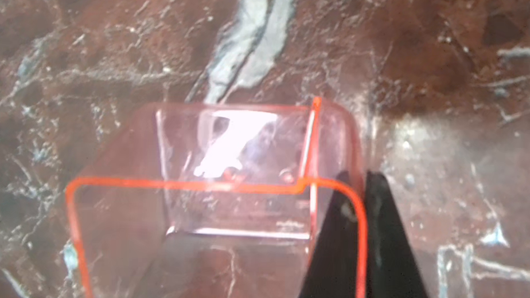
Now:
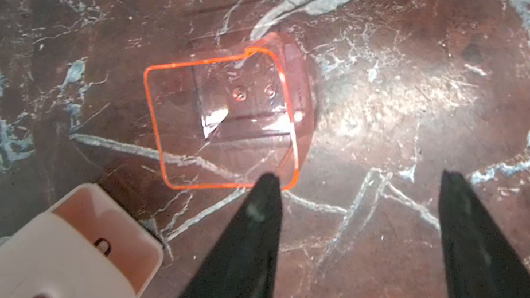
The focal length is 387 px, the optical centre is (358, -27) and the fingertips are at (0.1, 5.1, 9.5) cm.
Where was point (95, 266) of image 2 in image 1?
out of view
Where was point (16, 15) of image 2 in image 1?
out of view
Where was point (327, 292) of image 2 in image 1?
out of view
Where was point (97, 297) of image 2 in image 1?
out of view
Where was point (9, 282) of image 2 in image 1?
out of view
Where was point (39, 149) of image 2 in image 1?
out of view
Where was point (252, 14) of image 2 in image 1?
[186, 119]
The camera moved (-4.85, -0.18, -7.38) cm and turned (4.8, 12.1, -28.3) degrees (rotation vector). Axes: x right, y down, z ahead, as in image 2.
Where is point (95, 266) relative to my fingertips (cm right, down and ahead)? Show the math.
Same point in image 1: out of view, so can't triangulate
Depth by eye ≈ 16.0 cm
Right of the camera ≈ -10.9 cm
Down from the camera ≈ 11.3 cm
Offset = (right, down, depth) - fingertips = (-10.9, 11.3, 16.0) - (0.1, 5.1, 9.5) = (-11.0, 6.2, 6.5) cm
Between the fingers? no
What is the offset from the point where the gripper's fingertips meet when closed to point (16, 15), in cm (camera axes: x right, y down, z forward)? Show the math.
Same point in image 1: out of view, so can't triangulate
Depth by eye ≈ 19.6 cm
Right of the camera = (x - centre x) · depth / focal length = (16 - 358) · 19.6 / 387 = -17.3 cm
Down from the camera = (y - centre y) · depth / focal length = (15 - (-27)) · 19.6 / 387 = 2.1 cm
Offset = (right, down, depth) - fingertips = (-17.3, 2.1, 19.6) - (0.1, 5.1, 9.5) = (-17.4, -3.0, 10.1) cm
Between the fingers? no
